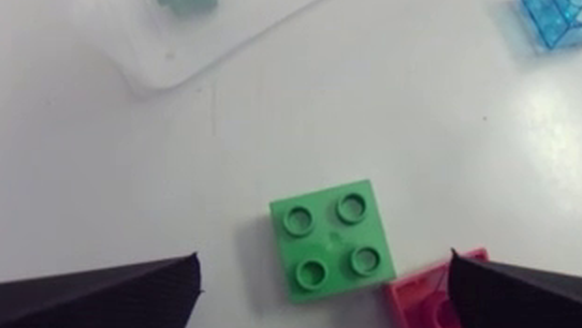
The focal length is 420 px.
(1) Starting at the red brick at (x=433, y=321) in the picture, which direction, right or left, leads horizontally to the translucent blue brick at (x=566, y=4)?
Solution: Right
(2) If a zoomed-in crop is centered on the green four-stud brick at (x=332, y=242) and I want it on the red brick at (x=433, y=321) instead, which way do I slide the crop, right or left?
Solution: Right
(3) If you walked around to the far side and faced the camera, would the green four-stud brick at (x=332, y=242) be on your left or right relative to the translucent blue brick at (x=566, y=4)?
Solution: Right
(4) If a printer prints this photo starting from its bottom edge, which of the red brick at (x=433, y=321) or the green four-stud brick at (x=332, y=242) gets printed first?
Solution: The red brick
